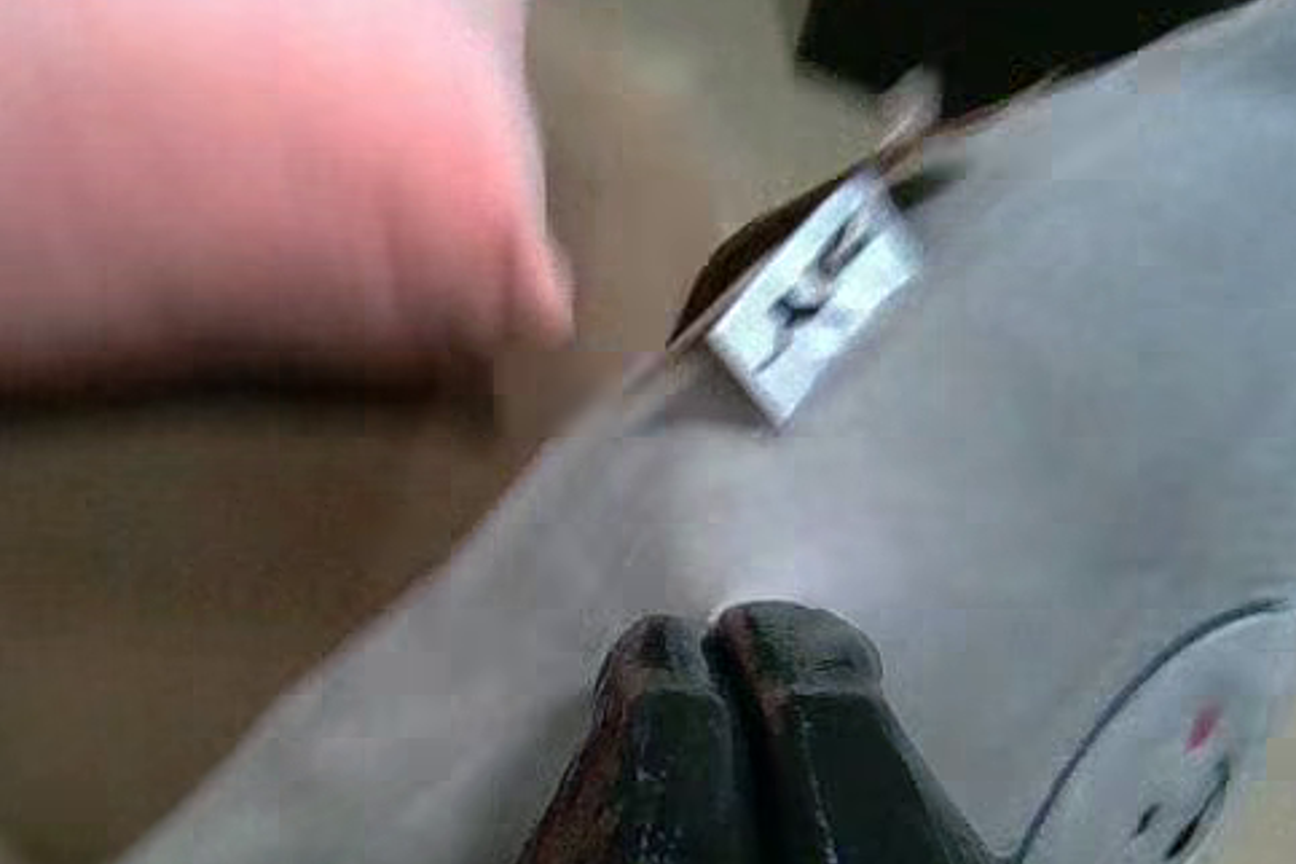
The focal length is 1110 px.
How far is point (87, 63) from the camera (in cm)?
33.0
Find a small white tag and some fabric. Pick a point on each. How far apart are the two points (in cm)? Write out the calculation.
Small white tag: pixel (851, 256), depth ≈ 12.9 cm
Fabric: pixel (1071, 460), depth ≈ 13.7 cm
Offset in the image plane ≈ 3.7 cm
Depth offset = 13.7 − 12.9 = 0.8 cm
Straight-line distance = √(offset in the image plane² + depth offset²) = √(3.7² + 0.8²) = 3.8 cm
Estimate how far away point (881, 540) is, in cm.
12.9
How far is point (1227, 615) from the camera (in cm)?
14.9
